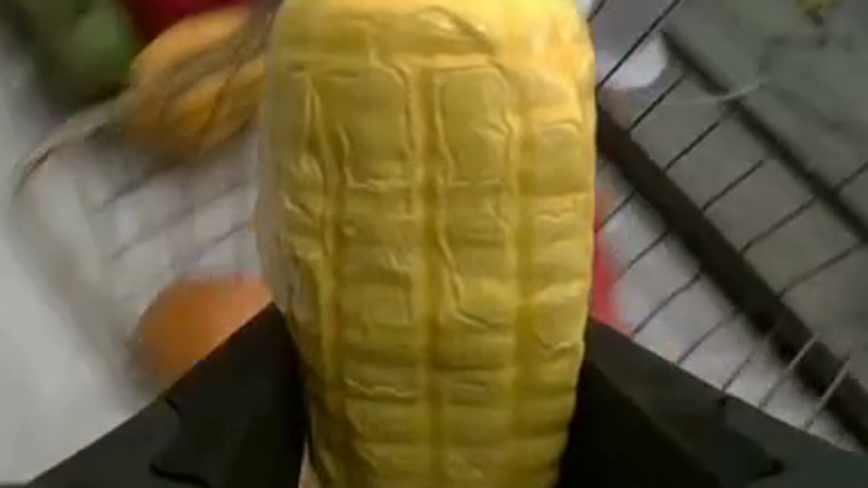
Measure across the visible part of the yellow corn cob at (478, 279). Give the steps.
Real size ≈ 3.7 cm
Opposite edges: (270, 274), (591, 282)
Size in pixels = √((591 − 270)² + (282 − 274)²) = 321 px
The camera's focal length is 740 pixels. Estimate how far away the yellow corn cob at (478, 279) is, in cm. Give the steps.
Depth = focal length × real size ÷ size in pixels = 740 × 3.7 ÷ 321 = 8.5 cm
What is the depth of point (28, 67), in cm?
36.6
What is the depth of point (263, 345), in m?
0.09
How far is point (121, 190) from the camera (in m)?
0.34
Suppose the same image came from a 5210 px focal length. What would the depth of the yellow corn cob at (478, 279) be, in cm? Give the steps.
Depth = focal length × real size ÷ size in pixels = 5210 × 3.7 ÷ 321 = 60.1 cm
